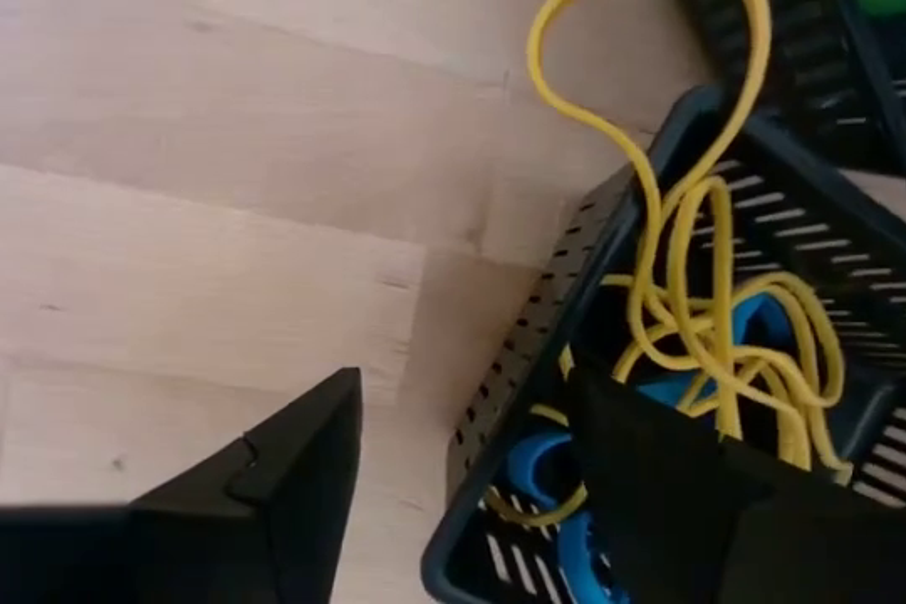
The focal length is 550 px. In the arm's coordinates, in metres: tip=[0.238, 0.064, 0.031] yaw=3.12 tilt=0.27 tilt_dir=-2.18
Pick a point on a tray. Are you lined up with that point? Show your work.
Tray: at (532, 378)
Where the gripper would land: (433, 343)
Error right in the picture ≈ 0.012 m
Error up in the picture ≈ 0.003 m
Picture right, in the arm's axes = (cos(yaw), sin(yaw)) = (cos(3.12), sin(3.12)) = (-1.000, 0.022)
Picture up, in the arm's axes = (-sin(yaw), cos(yaw)) = (-0.022, -1.000)
Move = error right × picture right + error up × picture up = 0.012 × (-1.000, 0.022) + 0.003 × (-0.022, -1.000) = (-0.012, -0.003) m
Target = tip + move = (0.238, 0.064) + (-0.012, -0.003) = (0.226, 0.061) m
Length of the move = √((-0.012)² + (-0.003)²) = 0.012 m
Lined up (within 0.02 m)? 0.012 < 0.02, so yes
